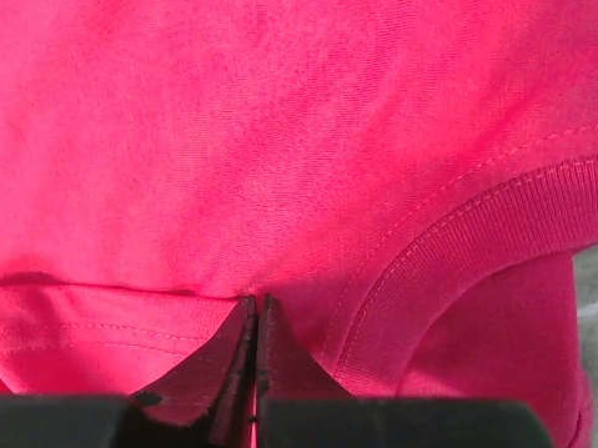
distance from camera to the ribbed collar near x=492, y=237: 0.117 metres.
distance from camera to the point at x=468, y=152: 0.121 metres.
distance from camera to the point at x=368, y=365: 0.139 metres.
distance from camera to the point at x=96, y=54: 0.136 metres.
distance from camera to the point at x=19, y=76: 0.144 metres.
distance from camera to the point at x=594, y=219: 0.108 metres.
